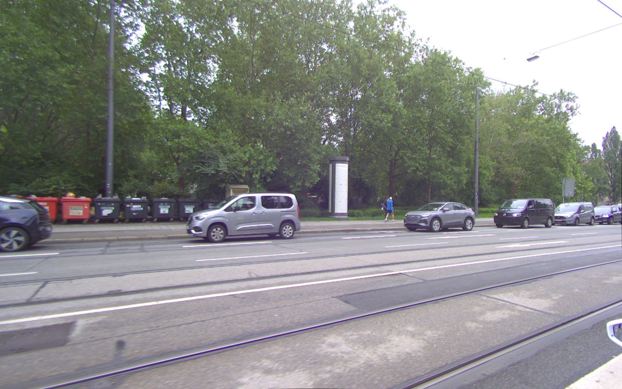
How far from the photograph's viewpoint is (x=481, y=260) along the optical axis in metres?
7.76

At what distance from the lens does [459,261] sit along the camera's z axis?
7.42 metres

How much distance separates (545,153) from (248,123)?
48.5m

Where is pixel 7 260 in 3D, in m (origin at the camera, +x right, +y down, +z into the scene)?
(-6.83, 1.36, 7.13)

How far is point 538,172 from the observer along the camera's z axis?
46850 mm

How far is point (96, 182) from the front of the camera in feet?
67.5

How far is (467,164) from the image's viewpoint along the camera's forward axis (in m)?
35.1

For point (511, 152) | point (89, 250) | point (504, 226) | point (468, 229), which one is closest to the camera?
point (89, 250)

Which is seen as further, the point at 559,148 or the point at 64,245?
the point at 559,148

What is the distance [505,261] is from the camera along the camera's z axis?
25.7ft

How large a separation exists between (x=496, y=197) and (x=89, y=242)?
1995 inches

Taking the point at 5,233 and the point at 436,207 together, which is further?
the point at 436,207

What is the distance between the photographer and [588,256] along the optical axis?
8890mm

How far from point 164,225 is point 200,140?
200 inches

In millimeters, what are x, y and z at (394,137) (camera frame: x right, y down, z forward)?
(7155, -5043, 28097)

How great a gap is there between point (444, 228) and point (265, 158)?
1119cm

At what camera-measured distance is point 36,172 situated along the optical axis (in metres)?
17.5

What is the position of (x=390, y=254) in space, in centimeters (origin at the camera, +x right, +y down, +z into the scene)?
(202, 146, 837)

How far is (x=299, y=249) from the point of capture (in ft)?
30.0

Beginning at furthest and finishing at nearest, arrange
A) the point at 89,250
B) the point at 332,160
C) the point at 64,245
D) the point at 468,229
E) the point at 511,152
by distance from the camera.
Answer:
the point at 511,152, the point at 332,160, the point at 468,229, the point at 64,245, the point at 89,250

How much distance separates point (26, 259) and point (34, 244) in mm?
3246

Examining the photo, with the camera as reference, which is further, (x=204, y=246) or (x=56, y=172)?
(x=56, y=172)

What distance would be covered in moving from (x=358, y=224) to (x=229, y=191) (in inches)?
312
